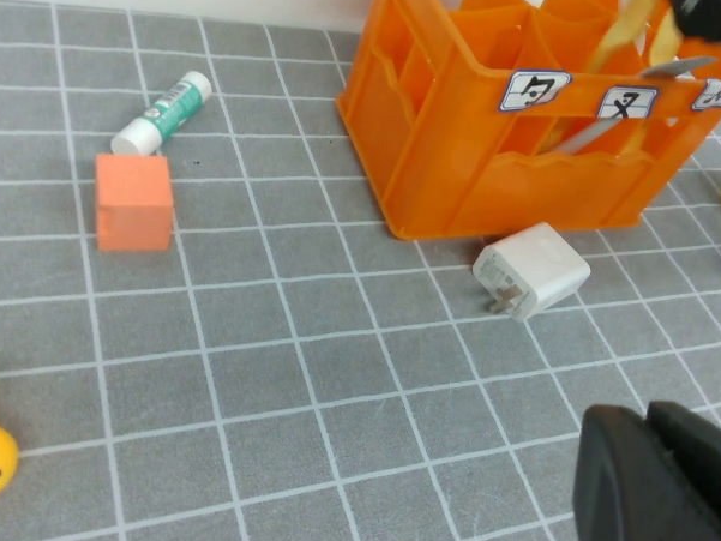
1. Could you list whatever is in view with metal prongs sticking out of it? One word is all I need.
Charger
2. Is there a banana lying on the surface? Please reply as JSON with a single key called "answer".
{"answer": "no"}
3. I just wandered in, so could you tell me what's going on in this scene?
A few things are set out on a grey tiled surface with pale grout lines: an orange cube, a white and green glue stick, and a white plug-in charger. Behind them stands an orange holder with labels on its front and some utensils inside. Part of a rounded yellow object shows at the left edge, and dark gripper fingers reach in at the lower right.
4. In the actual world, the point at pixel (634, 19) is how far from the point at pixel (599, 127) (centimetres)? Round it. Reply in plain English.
A straight line from the point at pixel (634, 19) to the point at pixel (599, 127) would be 7 centimetres long.
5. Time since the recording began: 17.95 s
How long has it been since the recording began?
It has been 17.95 s since the recording began.
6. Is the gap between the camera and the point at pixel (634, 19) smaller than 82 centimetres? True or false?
True
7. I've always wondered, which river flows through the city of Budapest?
The Danube flows through Budapest.
